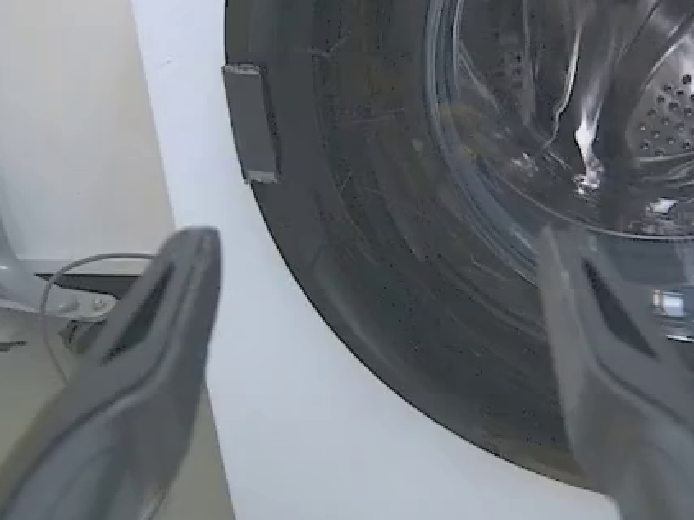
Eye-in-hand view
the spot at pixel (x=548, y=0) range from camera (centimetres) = 41.5
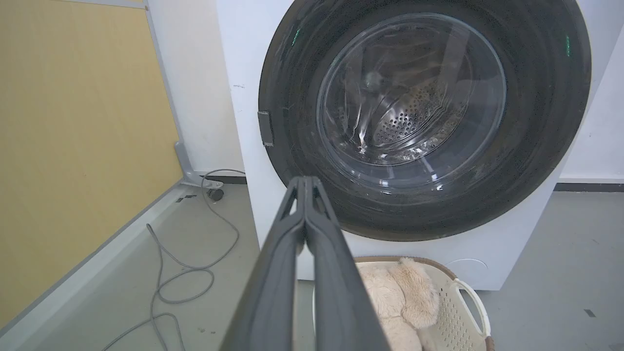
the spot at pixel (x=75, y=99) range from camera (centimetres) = 64.2
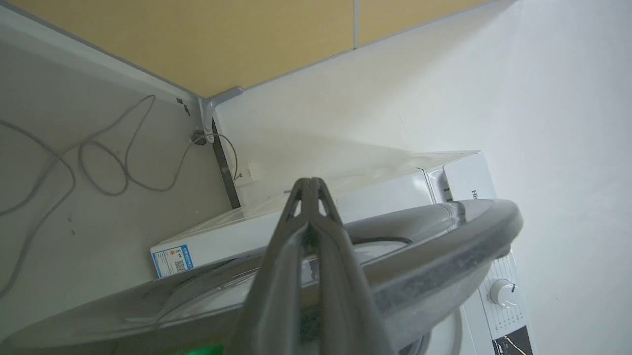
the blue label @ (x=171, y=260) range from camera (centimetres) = 63.3
